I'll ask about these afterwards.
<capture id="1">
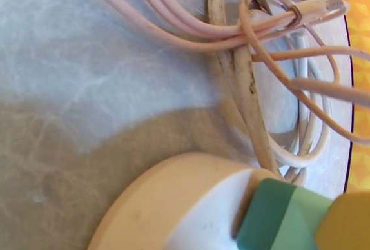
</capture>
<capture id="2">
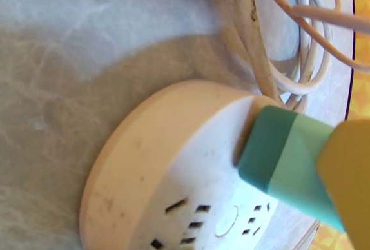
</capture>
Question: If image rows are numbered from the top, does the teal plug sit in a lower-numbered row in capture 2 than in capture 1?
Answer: yes

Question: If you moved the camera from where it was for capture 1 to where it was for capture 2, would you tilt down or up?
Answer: down

